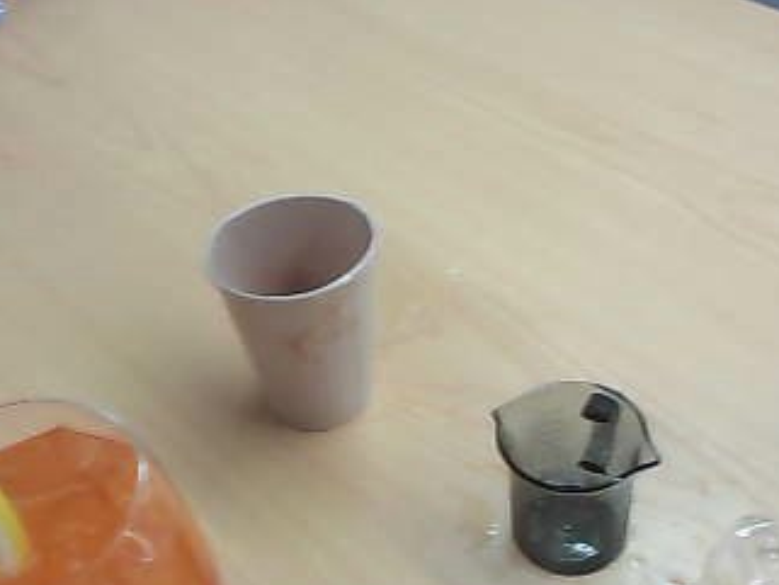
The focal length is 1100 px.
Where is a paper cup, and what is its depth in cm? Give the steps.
Location: (292, 263)
Edges: (285, 420), (294, 195)
Apparent span = sqrt((294 - 285)^2 + (420 - 195)^2) = 225 px
Physical span ≈ 10.5 cm
Depth = focal length * physical span / apparent span = 1100 * 10.5 / 225 = 51.3 cm
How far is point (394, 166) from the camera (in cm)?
67.0
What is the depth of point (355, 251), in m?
0.496
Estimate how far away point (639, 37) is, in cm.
74.6
